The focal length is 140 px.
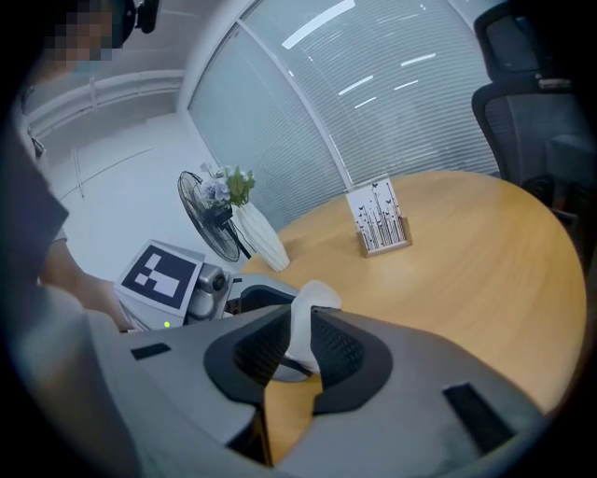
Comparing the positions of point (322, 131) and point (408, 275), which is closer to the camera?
point (408, 275)

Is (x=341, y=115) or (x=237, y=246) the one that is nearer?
(x=341, y=115)

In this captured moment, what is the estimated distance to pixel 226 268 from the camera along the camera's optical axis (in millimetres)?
1256

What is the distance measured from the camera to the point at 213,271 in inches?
4.88

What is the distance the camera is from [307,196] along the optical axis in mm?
1020

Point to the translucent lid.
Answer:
[305,322]

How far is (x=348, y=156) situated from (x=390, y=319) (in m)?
0.848

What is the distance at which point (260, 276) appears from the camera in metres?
0.179

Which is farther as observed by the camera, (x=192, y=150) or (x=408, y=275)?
(x=192, y=150)

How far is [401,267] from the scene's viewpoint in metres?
0.205

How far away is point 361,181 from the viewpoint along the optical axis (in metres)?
0.785

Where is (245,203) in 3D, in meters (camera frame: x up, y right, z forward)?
(0.083, -0.137, 0.345)

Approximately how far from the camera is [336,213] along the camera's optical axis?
601 mm

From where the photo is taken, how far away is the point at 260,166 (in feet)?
3.492

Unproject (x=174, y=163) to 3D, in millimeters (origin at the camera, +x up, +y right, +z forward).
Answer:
(786, -1346, 1131)

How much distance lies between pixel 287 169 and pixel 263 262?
74.2 cm

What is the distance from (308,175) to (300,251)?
66.9cm

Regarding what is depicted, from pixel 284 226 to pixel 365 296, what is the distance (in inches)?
45.45
